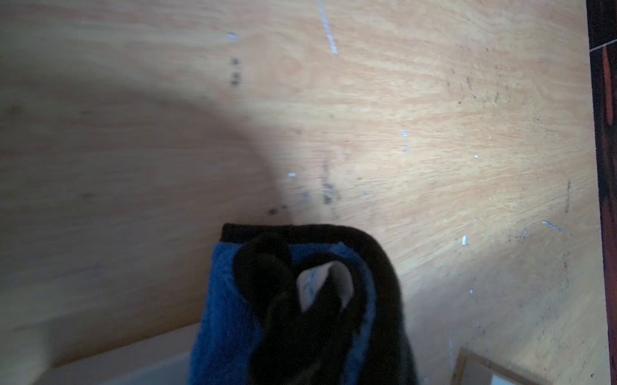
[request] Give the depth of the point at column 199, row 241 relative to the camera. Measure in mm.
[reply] 99mm
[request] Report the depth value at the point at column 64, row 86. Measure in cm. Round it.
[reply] 8cm
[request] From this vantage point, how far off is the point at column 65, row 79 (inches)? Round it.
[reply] 3in
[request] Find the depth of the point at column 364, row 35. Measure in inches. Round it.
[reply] 5in
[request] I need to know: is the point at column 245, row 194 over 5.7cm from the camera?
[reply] Yes
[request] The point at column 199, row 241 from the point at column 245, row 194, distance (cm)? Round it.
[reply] 3cm
